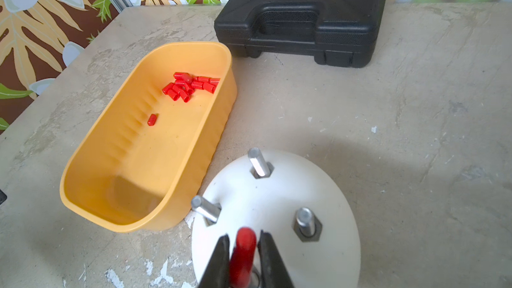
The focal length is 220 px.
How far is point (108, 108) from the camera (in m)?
0.298
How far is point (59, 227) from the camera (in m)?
0.302
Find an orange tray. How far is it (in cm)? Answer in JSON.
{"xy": [135, 169], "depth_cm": 31.2}
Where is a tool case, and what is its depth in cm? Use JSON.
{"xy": [305, 5], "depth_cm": 29.5}
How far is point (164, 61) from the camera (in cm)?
35.7
